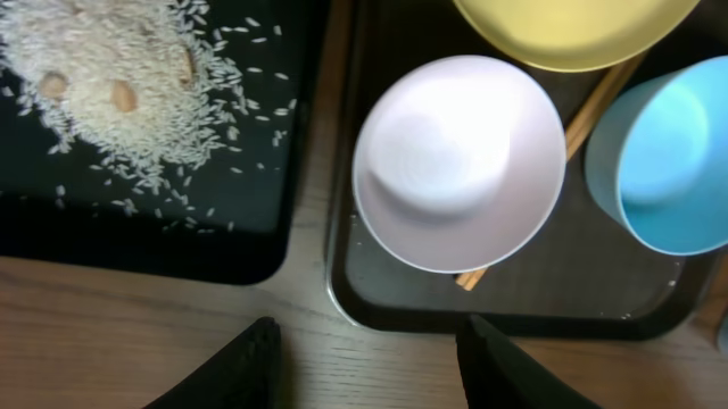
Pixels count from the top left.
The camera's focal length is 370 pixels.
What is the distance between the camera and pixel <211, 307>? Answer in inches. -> 10.1 in
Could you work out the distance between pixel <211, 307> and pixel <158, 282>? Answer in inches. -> 1.5 in
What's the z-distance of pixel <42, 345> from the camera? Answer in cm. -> 24.8 cm
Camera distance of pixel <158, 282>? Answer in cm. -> 24.7 cm
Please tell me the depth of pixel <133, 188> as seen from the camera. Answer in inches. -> 8.9 in
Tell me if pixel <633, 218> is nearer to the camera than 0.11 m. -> no
